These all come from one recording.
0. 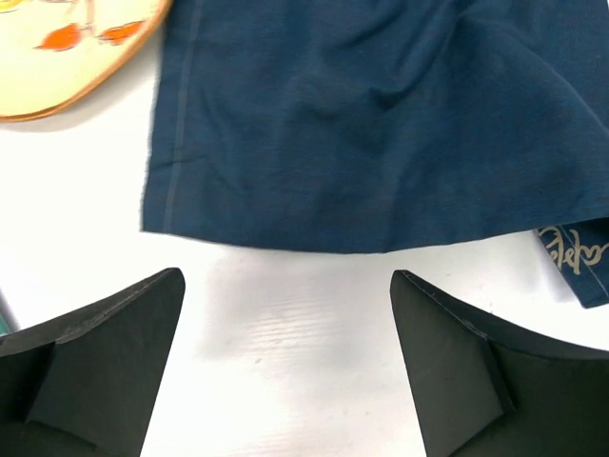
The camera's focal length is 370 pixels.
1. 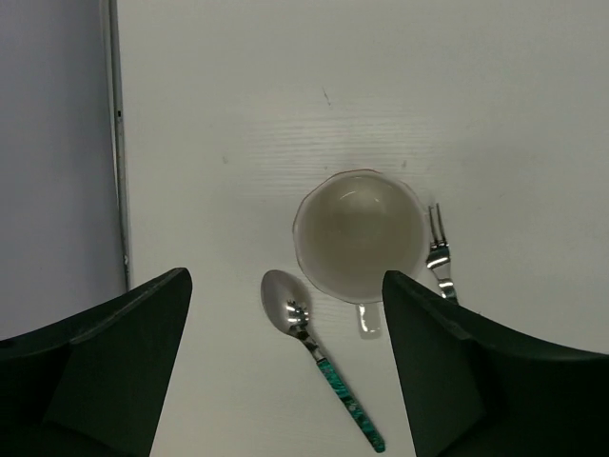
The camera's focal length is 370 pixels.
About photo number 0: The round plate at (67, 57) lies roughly twenty-one centimetres from the fingertips.
